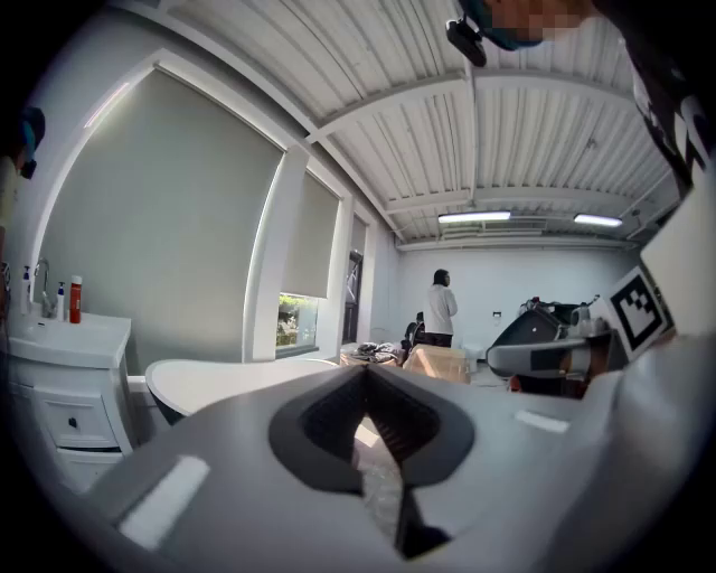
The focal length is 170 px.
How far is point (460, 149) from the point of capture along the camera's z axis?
1490 millimetres

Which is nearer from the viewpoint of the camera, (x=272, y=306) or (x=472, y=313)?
(x=272, y=306)

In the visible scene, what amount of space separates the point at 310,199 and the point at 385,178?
1.178 metres

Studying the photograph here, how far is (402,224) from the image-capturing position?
344.4 centimetres

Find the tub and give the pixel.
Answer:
(213, 382)

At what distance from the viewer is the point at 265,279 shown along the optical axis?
119.5 cm

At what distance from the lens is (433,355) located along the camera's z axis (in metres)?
1.453

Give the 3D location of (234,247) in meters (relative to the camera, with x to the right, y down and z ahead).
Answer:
(-1.003, -0.297, 1.096)

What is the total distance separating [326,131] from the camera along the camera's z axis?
1280mm

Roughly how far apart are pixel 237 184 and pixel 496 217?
3287mm

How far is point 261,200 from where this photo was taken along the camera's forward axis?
126.0 centimetres

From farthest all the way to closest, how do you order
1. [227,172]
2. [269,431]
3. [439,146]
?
[439,146]
[227,172]
[269,431]

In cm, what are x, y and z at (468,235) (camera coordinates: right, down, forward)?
(215.0, -104.3, 305.9)

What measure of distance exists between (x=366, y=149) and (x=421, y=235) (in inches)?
102.56

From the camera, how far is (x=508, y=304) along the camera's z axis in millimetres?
2813

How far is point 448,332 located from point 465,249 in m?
2.524

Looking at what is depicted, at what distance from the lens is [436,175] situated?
6.527 ft

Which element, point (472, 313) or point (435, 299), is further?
point (472, 313)
